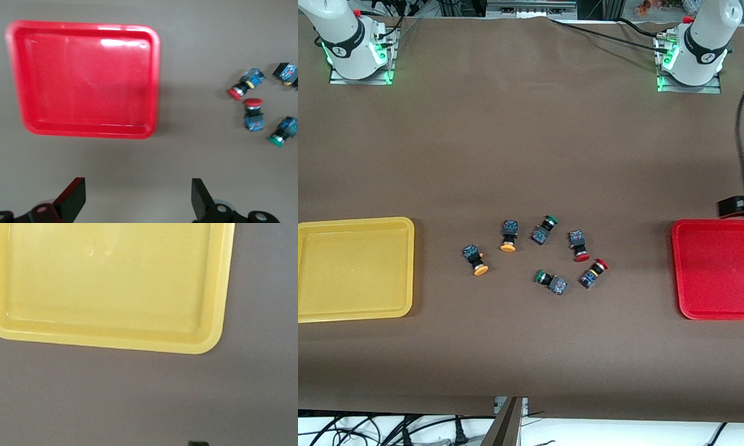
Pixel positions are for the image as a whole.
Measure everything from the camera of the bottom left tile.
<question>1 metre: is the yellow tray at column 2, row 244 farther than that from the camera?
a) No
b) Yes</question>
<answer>a)</answer>
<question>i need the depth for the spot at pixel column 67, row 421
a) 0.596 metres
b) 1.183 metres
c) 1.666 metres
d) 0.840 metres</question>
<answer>a)</answer>
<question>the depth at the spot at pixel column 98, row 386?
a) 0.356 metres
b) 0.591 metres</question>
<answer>b)</answer>
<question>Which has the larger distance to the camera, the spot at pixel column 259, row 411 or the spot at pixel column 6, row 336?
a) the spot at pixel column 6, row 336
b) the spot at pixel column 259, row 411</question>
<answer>b)</answer>
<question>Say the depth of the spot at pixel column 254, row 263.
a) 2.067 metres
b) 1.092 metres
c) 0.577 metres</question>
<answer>c)</answer>
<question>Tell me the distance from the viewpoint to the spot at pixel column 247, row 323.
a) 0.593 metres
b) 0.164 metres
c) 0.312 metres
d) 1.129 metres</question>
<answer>a)</answer>
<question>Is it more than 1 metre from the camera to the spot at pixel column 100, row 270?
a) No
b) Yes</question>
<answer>a)</answer>
